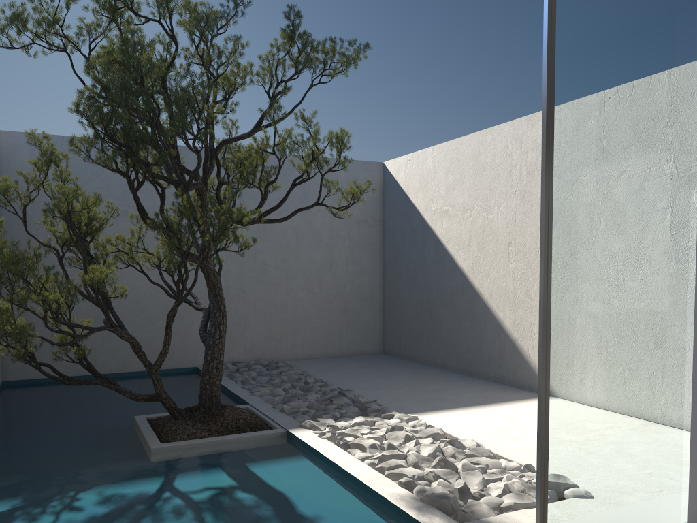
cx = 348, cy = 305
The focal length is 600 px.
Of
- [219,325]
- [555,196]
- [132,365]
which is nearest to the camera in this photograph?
[555,196]

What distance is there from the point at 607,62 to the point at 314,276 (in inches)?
238

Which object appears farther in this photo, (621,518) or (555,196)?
(621,518)

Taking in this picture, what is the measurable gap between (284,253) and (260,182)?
13.2ft

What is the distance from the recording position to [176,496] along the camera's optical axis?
3.42 m

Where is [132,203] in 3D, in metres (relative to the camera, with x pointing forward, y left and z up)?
(7.18, 2.58, 1.22)

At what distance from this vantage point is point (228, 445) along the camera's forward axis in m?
4.40

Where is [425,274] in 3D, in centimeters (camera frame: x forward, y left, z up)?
(773, -99, 40)

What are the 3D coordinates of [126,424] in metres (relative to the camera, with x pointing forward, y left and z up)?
(5.00, 1.84, -0.99)

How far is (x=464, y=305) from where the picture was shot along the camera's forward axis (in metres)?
7.02

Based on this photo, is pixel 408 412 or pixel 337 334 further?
pixel 337 334

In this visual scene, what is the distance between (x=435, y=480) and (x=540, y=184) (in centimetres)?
351

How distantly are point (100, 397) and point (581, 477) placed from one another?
16.3 feet

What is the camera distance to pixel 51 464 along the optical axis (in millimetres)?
3980

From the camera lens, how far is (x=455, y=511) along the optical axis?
3069 mm

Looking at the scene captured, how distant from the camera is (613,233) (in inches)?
98.4

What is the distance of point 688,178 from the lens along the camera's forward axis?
2.69m

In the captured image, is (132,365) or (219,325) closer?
(219,325)

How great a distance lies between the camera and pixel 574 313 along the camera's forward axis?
7.96 feet

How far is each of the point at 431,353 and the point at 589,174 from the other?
211 inches

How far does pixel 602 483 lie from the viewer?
2.55 meters

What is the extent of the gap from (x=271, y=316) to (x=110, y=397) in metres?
2.52

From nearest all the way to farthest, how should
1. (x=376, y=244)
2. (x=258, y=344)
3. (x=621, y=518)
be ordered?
(x=621, y=518), (x=258, y=344), (x=376, y=244)
